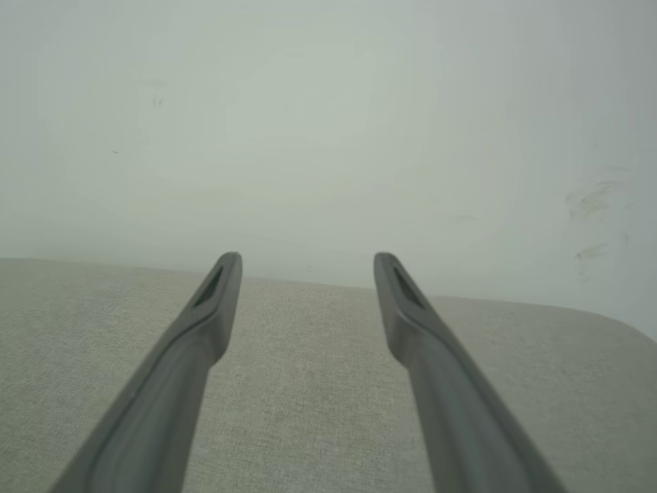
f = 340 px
Pixel [111, 140] further away than pixel [459, 26]? Reply YES or NO.
Answer: YES.
Tell me which of pixel [241, 468] and pixel [469, 156] sits nearer to the lens.
Answer: Pixel [241, 468].
Along the viewing direction, how far away is pixel [306, 233]? (in inches)
Answer: 24.7 inches.
Checking: how far is pixel [306, 233] from pixel [419, 114]? (in inches)
Answer: 10.9 inches.
Less than 20 inches from the camera: is that where pixel [85, 223] is? Reply YES or NO.
Answer: NO.
Compute the norm of the vector from pixel [469, 156] to pixel [241, 468]. (in inches)
Answer: 20.5 inches.
Taking depth into account, what's the distance between pixel [459, 26] and pixel [85, 223]? (in inches)
Answer: 30.6 inches.
